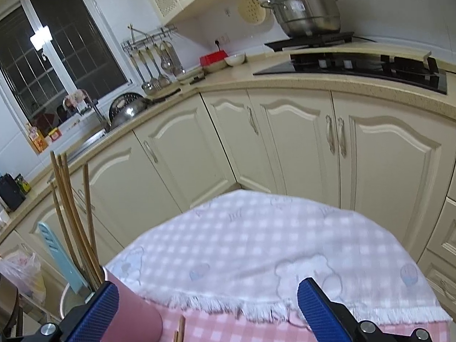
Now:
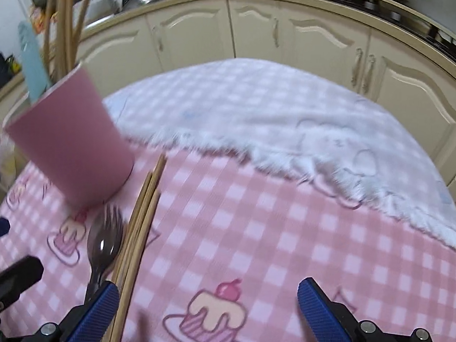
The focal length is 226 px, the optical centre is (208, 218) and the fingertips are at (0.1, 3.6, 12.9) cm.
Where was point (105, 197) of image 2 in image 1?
out of view
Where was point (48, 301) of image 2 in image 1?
out of view
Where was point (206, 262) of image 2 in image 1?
out of view
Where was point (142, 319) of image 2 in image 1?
out of view
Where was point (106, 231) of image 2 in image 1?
out of view
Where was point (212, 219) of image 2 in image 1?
out of view
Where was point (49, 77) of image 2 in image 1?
[82, 274]
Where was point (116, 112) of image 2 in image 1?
[136, 271]
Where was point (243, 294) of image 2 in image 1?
out of view
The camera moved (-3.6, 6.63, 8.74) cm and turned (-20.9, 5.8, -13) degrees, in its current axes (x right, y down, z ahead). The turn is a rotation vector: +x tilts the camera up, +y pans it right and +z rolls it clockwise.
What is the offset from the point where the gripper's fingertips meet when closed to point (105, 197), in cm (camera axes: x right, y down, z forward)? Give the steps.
Match in image 1: out of view, so can't triangulate
Estimated depth ≈ 18.3 cm
Right of the camera ≈ -9.0 cm
Down from the camera ≈ -1.8 cm
Offset = (right, down, depth) - fingertips = (-9.0, -1.8, 18.3) - (0.1, 3.6, 12.9) = (-9.1, -5.4, 5.4) cm
Between the fingers? no
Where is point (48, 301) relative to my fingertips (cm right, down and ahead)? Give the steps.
Match in image 1: out of view, so can't triangulate
Estimated depth ≈ 14.6 cm
Right of the camera ≈ -13.7 cm
Down from the camera ≈ 7.1 cm
Offset = (right, down, depth) - fingertips = (-13.7, 7.1, 14.6) - (0.1, 3.6, 12.9) = (-13.8, 3.5, 1.7) cm
Between the fingers? no
